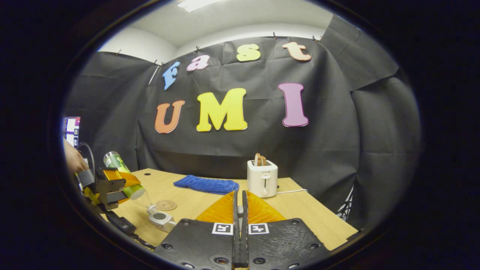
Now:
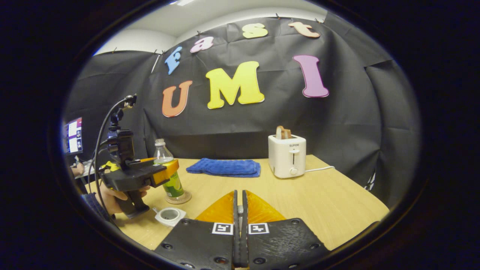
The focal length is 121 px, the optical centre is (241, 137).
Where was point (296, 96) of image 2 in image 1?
[276, 126]
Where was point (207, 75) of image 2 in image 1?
[198, 97]
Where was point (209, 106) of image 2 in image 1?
[198, 129]
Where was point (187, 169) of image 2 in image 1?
[174, 183]
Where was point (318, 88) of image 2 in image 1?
[298, 117]
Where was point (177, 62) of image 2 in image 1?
[173, 78]
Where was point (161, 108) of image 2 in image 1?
[154, 123]
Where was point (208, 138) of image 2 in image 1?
[195, 157]
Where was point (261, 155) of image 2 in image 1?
[241, 176]
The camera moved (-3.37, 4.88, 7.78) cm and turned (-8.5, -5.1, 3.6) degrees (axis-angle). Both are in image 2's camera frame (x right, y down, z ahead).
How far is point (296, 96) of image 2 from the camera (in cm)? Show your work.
Match in image 1: (276, 126)
Lens distortion: too large to triangulate
Estimated depth ~ 52.8 cm
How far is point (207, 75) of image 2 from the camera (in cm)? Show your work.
Match in image 1: (198, 97)
Lens distortion: too large to triangulate
Estimated depth ~ 70.0 cm
